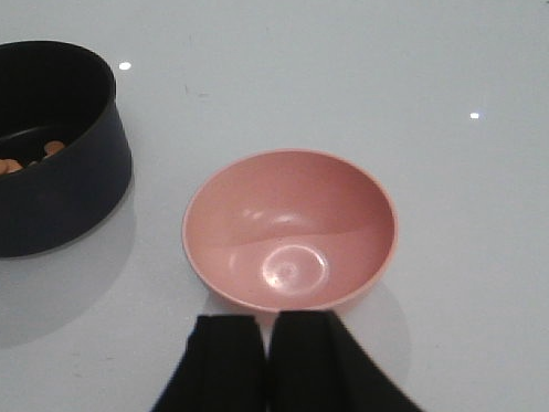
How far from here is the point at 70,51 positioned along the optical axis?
478 millimetres

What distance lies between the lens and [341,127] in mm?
502

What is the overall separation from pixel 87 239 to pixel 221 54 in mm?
276

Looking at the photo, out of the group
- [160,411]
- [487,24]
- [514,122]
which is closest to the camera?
[160,411]

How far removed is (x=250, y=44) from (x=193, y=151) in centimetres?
18.5

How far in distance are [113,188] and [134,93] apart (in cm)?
16.2

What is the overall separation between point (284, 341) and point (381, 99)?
455 millimetres

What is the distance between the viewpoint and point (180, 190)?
458 mm

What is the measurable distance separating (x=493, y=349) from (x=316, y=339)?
0.278 meters

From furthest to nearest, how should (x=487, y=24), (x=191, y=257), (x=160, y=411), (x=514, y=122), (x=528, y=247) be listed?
(x=487, y=24)
(x=514, y=122)
(x=528, y=247)
(x=191, y=257)
(x=160, y=411)

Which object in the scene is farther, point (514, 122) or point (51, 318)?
point (514, 122)

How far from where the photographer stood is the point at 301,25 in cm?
63.2

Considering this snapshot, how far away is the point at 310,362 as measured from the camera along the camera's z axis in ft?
0.319

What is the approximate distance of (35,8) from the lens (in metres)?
0.700

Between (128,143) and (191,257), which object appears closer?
(191,257)

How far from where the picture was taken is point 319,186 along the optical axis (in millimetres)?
401

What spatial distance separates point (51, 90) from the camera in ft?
1.704

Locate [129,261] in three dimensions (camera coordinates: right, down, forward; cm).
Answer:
(-11.0, 4.2, 41.0)

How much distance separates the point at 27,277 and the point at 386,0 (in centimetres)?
51.0

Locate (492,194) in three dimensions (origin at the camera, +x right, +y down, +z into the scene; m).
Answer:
(0.171, -0.009, 0.432)

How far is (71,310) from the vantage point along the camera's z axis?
38.2 centimetres

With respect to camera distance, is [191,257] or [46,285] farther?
[46,285]

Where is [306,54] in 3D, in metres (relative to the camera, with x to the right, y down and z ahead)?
(0.035, -0.165, 0.591)
